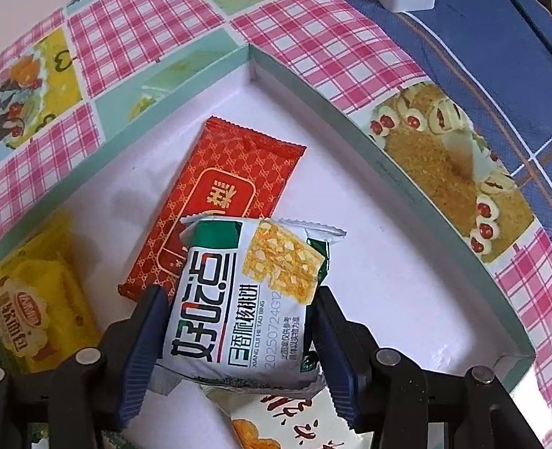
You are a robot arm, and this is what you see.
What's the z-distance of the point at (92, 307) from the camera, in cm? 17.2 cm
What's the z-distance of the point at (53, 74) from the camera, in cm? 23.1 cm
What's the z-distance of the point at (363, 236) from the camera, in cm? 17.0 cm
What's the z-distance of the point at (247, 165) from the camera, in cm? 18.0 cm
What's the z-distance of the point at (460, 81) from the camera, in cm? 19.4 cm
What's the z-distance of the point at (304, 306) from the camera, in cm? 10.5 cm
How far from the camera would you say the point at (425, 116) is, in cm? 18.6 cm
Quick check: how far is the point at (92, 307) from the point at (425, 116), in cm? 23.2 cm
